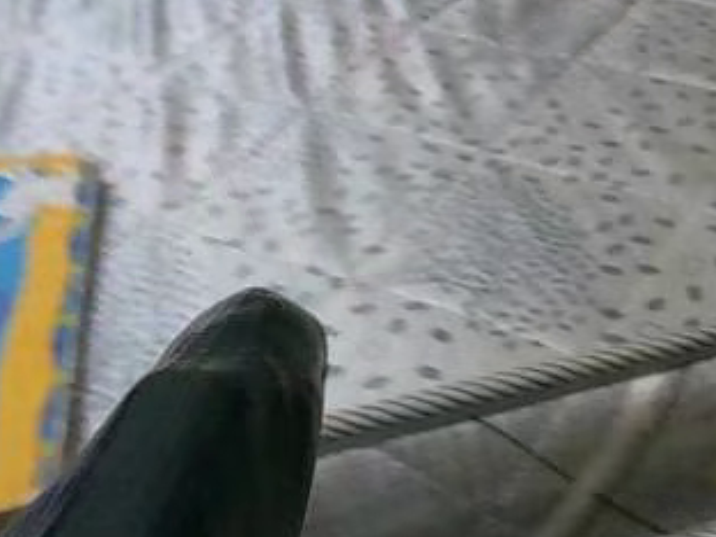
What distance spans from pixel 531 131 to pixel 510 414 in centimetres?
16.9

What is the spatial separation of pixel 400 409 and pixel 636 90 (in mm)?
228

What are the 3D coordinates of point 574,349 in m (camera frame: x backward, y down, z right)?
(-0.307, 0.027, 0.073)

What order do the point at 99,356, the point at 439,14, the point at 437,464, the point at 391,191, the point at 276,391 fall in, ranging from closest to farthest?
1. the point at 276,391
2. the point at 437,464
3. the point at 99,356
4. the point at 391,191
5. the point at 439,14

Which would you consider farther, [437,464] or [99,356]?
[99,356]

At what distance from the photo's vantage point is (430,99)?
1.476ft

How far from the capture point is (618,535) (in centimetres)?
30.4

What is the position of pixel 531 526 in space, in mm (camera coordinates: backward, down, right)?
(-297, 84, 56)

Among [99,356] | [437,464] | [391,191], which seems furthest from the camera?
[391,191]

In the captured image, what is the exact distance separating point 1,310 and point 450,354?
6.00 inches

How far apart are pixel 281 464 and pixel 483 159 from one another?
1.086 ft

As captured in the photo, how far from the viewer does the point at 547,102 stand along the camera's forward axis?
438mm

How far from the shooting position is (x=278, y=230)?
1.241ft

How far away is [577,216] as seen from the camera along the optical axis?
365 mm

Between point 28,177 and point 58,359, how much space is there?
0.112 meters

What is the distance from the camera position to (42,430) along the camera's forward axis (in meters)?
0.293

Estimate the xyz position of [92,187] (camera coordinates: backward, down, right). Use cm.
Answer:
(-40.1, -3.3, -10.5)

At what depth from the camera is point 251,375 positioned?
8.1cm

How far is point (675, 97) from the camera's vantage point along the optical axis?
1.410 ft

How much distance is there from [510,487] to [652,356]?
0.064 metres

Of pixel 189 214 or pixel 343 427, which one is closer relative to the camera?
pixel 343 427

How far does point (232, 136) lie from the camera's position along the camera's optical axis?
0.441 metres

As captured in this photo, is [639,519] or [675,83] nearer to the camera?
[639,519]
